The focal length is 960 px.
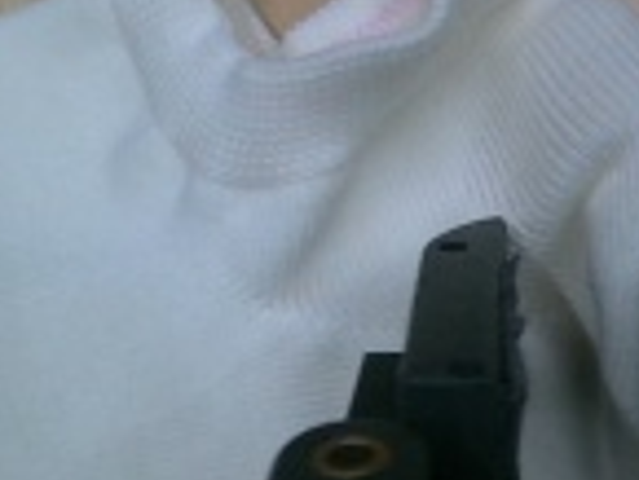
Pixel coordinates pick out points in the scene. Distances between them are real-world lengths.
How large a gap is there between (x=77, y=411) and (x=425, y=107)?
0.045 meters

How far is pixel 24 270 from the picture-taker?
0.103 metres

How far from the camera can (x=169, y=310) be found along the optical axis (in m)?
0.099

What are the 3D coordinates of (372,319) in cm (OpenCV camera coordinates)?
(0.5, 0.8, 9.5)

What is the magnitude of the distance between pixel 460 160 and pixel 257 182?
20 millimetres

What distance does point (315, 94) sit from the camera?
0.097 m

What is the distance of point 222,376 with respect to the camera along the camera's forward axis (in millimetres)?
97

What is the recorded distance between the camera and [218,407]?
97 millimetres

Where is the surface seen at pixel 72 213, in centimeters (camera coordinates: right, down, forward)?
(-2.4, -0.3, 10.4)

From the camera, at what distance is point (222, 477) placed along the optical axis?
0.315 ft

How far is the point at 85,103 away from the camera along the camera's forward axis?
0.107m

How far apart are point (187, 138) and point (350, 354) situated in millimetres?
28

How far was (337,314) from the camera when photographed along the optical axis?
9.5cm

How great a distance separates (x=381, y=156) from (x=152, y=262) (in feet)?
0.083

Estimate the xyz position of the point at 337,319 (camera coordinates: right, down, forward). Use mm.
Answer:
(2, 8, 95)

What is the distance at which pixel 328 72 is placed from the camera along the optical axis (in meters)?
0.097
